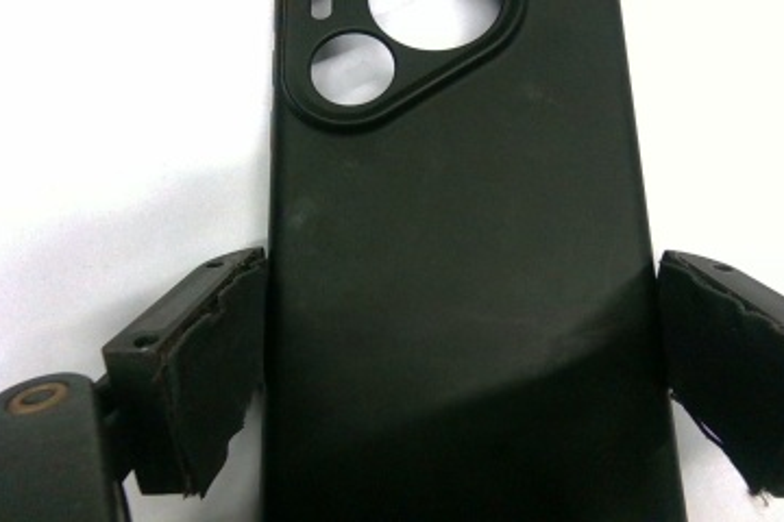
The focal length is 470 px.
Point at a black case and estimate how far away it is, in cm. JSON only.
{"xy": [469, 403], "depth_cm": 9.0}
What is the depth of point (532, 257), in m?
0.089
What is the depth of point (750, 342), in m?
0.067
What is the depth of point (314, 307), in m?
0.092
